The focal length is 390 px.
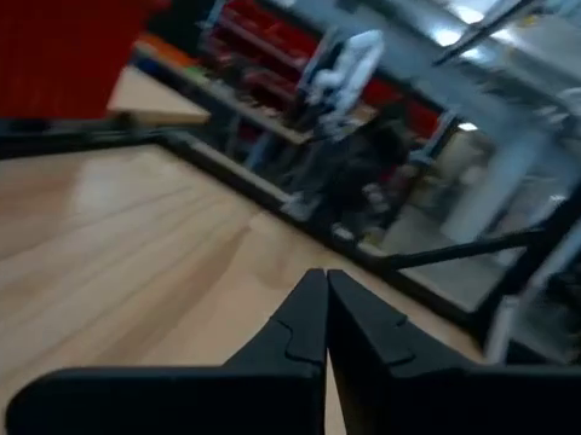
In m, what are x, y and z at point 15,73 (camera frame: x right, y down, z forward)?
(-0.301, -0.158, 0.432)

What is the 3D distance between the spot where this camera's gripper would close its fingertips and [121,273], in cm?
32.4

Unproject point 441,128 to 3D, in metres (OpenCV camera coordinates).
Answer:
(1.887, -1.112, 4.870)

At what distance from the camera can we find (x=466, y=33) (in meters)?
4.62

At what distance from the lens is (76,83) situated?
1.713 ft

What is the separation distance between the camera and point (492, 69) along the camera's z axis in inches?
182.94

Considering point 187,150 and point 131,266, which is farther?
point 187,150

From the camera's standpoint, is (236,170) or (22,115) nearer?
(22,115)

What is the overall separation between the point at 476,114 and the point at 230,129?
3082 mm

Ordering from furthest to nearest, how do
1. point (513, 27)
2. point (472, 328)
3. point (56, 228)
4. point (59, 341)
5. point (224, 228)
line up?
point (513, 27) → point (472, 328) → point (224, 228) → point (56, 228) → point (59, 341)

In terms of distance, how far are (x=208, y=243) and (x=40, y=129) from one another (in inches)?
10.58

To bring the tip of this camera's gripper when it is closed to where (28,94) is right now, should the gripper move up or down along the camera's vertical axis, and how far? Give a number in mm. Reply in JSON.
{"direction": "up", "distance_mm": 165}

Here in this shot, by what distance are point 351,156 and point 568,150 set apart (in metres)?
5.27

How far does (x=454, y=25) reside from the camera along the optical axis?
183.03 inches

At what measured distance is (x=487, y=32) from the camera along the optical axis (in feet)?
14.69

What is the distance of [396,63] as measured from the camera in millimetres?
4845

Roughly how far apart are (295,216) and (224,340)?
42.3cm

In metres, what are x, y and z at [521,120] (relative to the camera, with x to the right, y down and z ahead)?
(2.812, -1.187, 4.704)

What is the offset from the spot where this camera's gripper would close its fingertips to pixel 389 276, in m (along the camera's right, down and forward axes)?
(0.183, 0.096, 0.660)

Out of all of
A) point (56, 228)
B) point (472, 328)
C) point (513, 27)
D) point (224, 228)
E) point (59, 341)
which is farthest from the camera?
point (513, 27)

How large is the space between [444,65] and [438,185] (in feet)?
4.82

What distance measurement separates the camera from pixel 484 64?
4654 millimetres

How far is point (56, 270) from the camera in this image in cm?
34.0

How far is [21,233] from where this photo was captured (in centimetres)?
35.6

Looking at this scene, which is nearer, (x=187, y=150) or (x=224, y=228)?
(x=224, y=228)

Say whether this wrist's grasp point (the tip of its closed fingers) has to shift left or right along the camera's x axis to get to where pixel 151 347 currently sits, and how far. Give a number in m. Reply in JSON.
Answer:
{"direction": "left", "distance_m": 0.125}

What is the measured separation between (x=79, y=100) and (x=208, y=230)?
25.3 cm
